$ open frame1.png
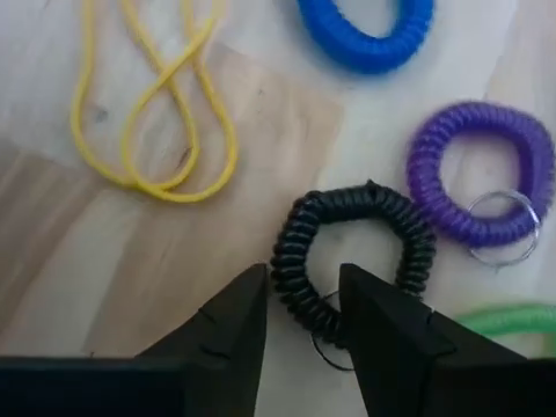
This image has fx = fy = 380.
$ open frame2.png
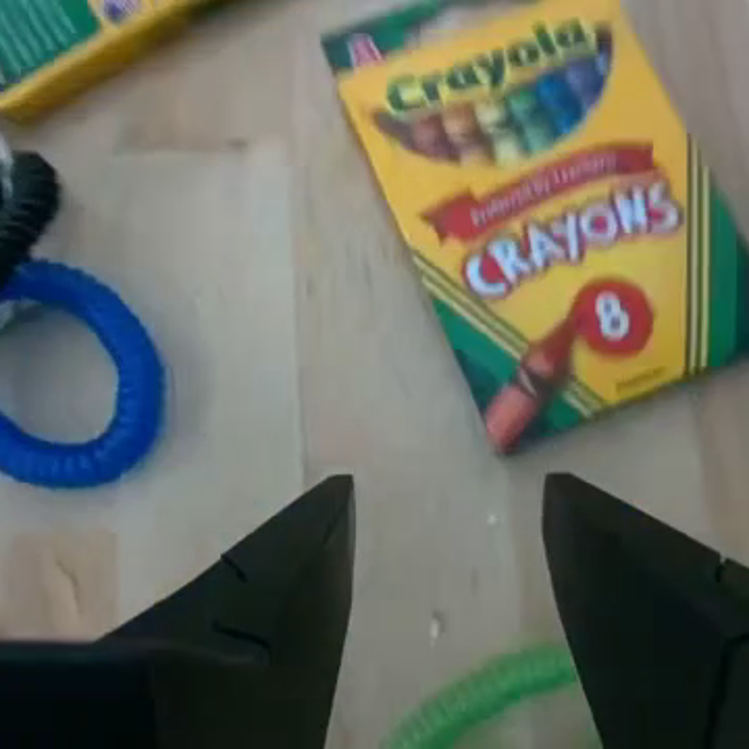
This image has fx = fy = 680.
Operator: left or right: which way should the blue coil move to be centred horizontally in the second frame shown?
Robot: right
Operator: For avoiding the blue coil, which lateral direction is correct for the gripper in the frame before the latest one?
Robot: left
